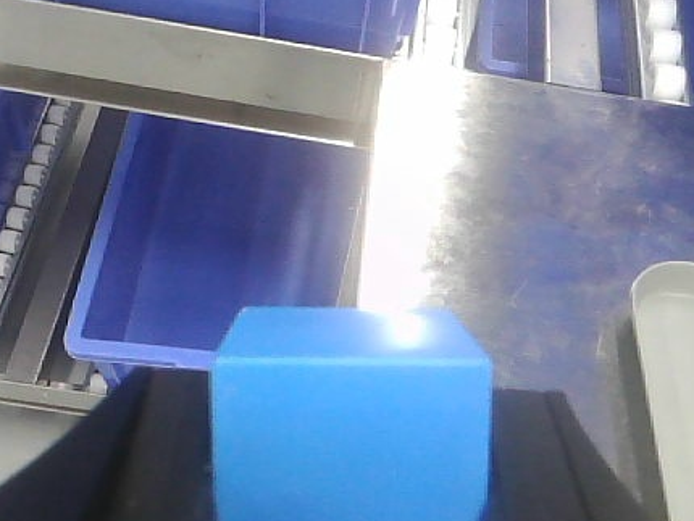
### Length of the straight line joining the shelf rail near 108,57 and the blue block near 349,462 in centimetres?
51.4 centimetres.

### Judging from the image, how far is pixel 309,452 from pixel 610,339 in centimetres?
33.1 centimetres.

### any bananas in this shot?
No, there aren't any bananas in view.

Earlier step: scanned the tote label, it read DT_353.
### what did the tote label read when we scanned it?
DT_353

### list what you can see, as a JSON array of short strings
["bright blue block", "dark gripper fingers", "blue bins", "metal rails", "white rollers", "scuffed metal surface", "pale rounded tray-like object"]

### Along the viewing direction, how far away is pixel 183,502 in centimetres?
8.7 centimetres.

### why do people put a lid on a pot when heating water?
A lid traps heat, so the water boils sooner.

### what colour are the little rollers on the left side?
The rollers are white.

